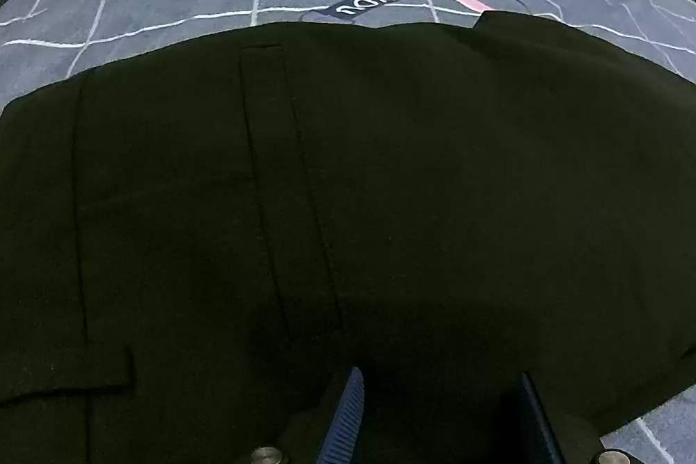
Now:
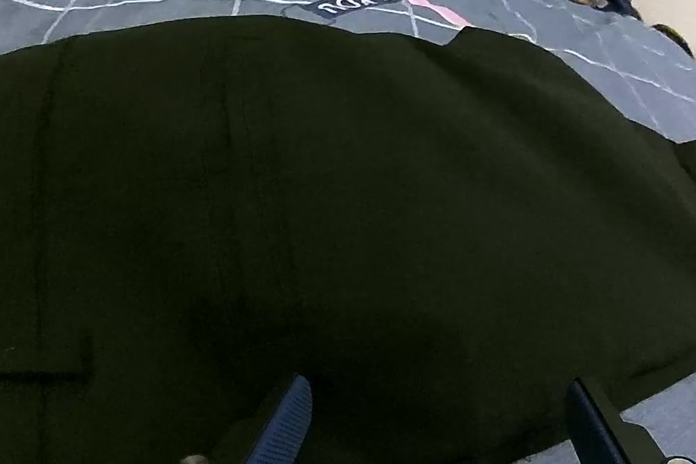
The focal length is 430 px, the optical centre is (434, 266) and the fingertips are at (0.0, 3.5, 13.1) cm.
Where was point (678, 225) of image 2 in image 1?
out of view
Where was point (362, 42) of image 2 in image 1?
[384, 37]
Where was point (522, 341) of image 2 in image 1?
[574, 323]
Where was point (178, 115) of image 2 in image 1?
[199, 129]
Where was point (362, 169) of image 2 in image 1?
[392, 162]
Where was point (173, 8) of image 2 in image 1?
[192, 28]
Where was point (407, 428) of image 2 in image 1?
[455, 422]
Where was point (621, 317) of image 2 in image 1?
[675, 291]
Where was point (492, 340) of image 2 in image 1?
[542, 323]
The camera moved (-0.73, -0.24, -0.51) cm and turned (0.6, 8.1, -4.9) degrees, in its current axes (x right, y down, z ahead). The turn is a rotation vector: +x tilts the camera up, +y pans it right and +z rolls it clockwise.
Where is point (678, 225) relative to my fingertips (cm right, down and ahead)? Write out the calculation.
Match in image 1: out of view, so can't triangulate
Estimated depth ≈ 25.0 cm
Right of the camera ≈ 16.1 cm
Down from the camera ≈ -2.7 cm
Offset = (right, down, depth) - fingertips = (16.1, -2.7, 25.0) - (0.0, 3.5, 13.1) = (16.1, -6.2, 11.9) cm
Is that point where the fingertips would close? no
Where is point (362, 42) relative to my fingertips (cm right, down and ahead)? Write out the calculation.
Match in image 1: (384, 37)
Lens distortion: too large to triangulate
Estimated depth ≈ 17.5 cm
Right of the camera ≈ -3.3 cm
Down from the camera ≈ -10.2 cm
Offset = (right, down, depth) - fingertips = (-3.3, -10.2, 17.5) - (0.0, 3.5, 13.1) = (-3.3, -13.7, 4.4) cm
Is that point where the fingertips would close? no
